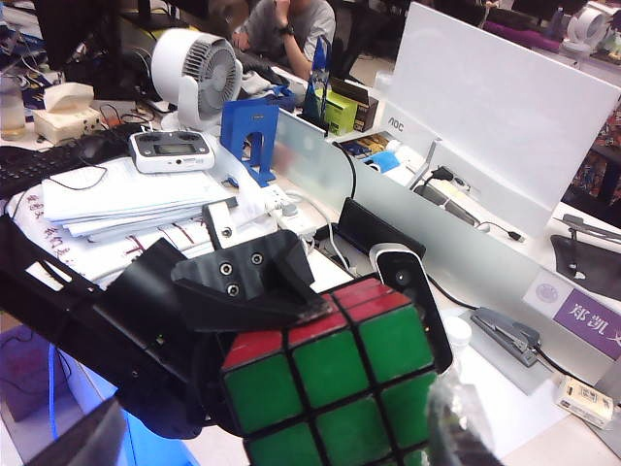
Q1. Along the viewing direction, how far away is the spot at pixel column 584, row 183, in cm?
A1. 197.4 cm or so.

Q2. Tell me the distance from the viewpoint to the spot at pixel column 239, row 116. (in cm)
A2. The spot at pixel column 239, row 116 sits about 105.7 cm away.

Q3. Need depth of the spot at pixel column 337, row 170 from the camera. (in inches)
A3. Approximately 42.0 in.

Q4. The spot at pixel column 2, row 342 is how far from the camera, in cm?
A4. About 115.4 cm from the camera.

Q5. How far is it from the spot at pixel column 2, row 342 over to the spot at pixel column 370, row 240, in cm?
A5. Around 99.3 cm, point to point.

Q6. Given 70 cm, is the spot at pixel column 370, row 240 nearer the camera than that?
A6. no

